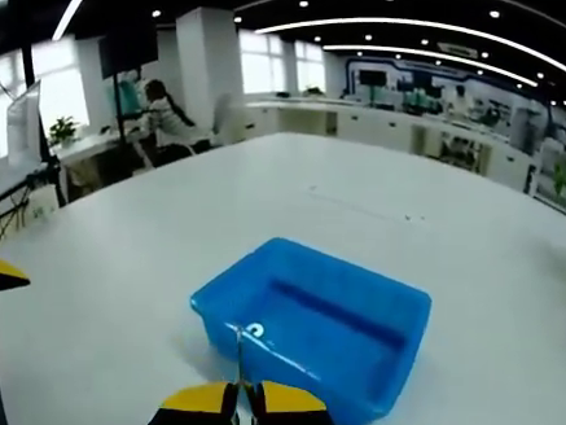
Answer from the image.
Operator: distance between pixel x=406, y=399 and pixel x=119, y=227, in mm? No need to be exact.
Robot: 478
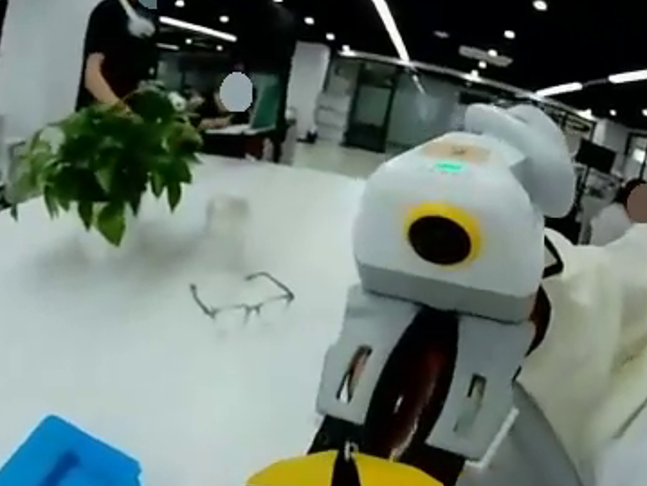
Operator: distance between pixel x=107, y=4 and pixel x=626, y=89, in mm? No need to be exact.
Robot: 6209
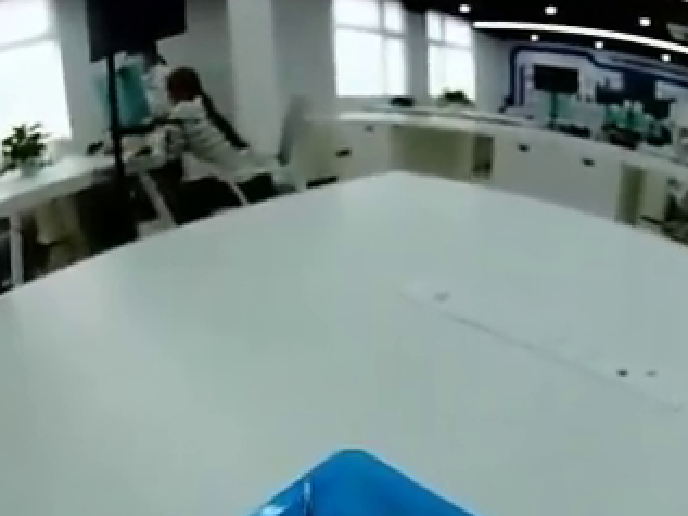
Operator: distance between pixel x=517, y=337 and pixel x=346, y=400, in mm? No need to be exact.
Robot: 179
